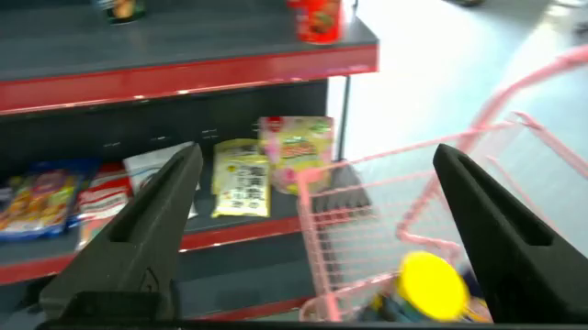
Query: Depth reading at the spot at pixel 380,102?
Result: 177.3 cm
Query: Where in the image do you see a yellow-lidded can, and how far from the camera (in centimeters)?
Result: 434,286, 31.3 cm
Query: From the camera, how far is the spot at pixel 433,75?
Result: 190.3 cm
